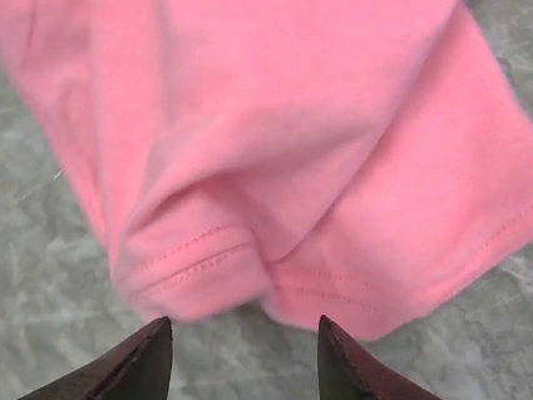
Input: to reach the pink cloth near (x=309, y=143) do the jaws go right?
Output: yep
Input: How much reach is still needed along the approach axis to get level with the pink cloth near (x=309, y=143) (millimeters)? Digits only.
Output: 32
